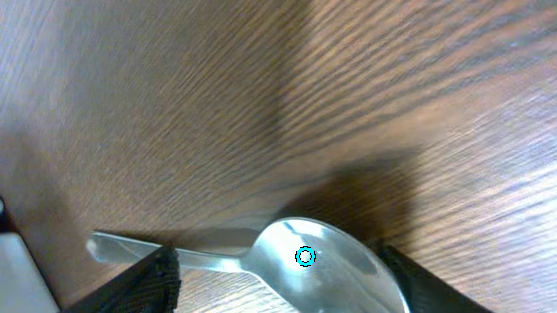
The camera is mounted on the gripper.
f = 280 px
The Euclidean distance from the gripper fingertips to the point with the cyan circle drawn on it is 1.5 cm.
